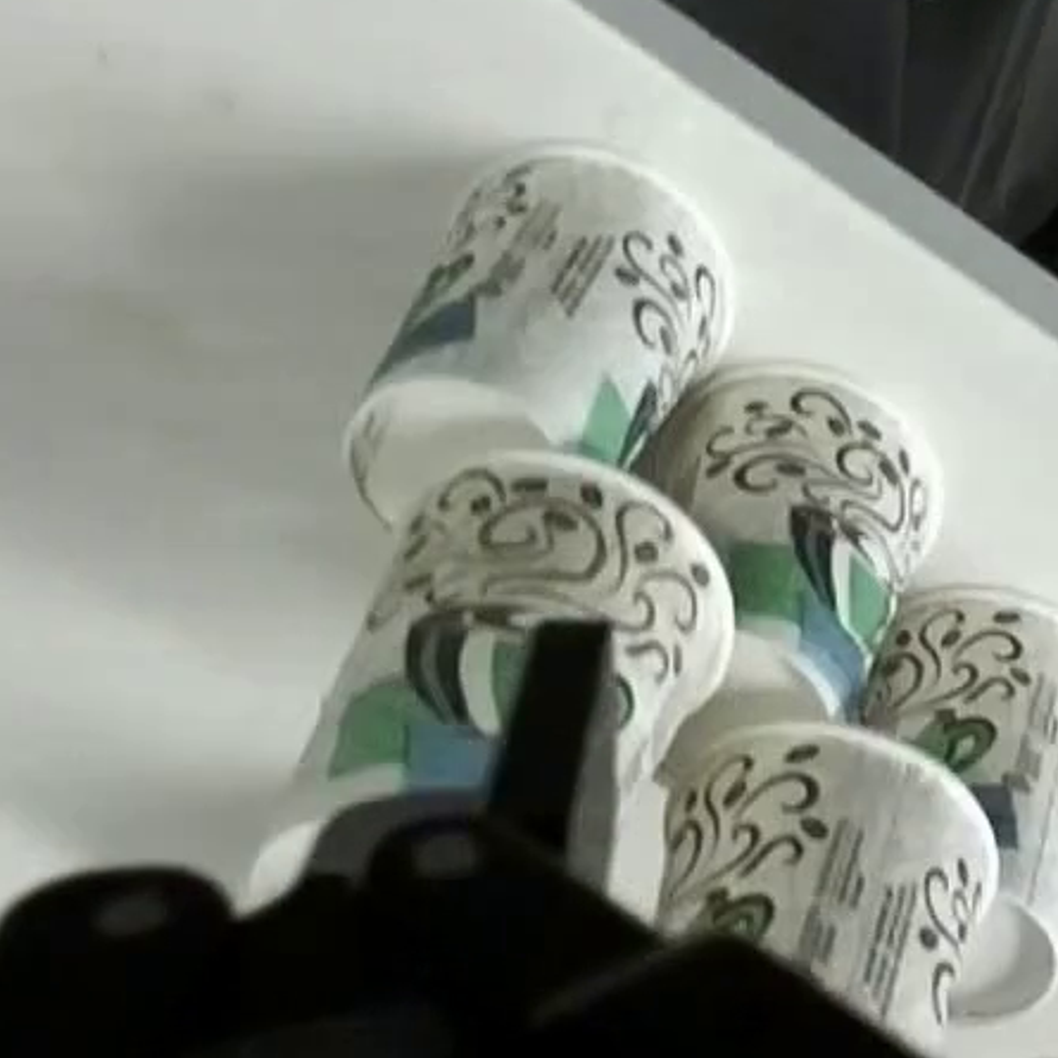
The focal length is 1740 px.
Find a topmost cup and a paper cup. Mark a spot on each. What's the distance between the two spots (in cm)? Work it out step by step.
Topmost cup: at (571, 317), depth ≈ 43.4 cm
Paper cup: at (823, 845), depth ≈ 40.8 cm
Offset in the image plane ≈ 14.1 cm
Depth offset = 43.4 - 40.8 = 2.6 cm
Total distance = √(offset in the image plane² + depth offset²) = √(14.1² + 2.6²) = 14.3 cm
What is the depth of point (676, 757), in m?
0.461
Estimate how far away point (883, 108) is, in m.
0.859
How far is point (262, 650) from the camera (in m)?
0.615
